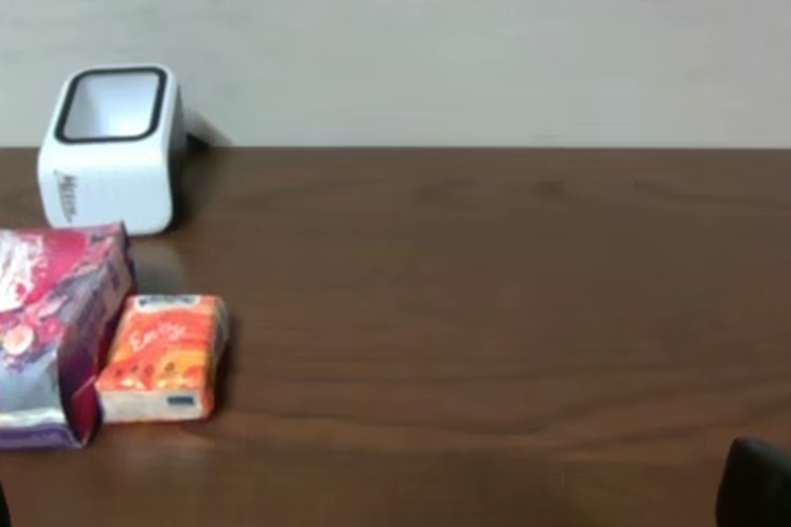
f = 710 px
If this photo were printed mirror-reversed across a two-page spread, which page would the orange bar wrapper be on, left or right?

Right

Is a small leftward camera yaw a good way to centre the orange bar wrapper?

Yes

